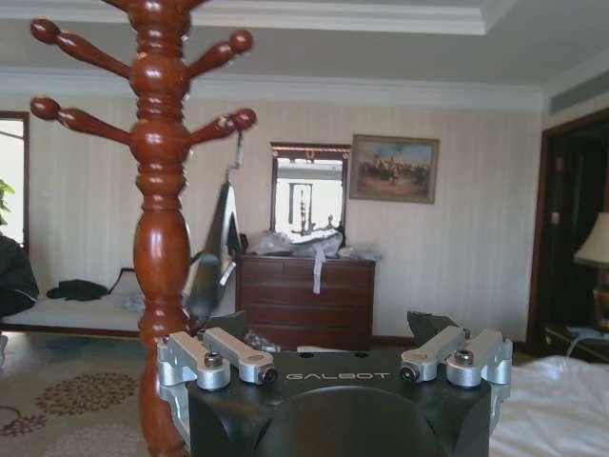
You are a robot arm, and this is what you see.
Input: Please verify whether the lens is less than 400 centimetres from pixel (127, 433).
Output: Yes.
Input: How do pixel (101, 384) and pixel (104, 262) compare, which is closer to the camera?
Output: Pixel (101, 384).
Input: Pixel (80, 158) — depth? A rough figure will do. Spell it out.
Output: Three hundred sixty-five centimetres.
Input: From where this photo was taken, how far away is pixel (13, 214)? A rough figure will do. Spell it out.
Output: Three hundred seventy-one centimetres.
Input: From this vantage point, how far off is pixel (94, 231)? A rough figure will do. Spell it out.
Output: Three hundred sixty-eight centimetres.
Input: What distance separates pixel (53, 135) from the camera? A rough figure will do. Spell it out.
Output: Three hundred sixty-five centimetres.
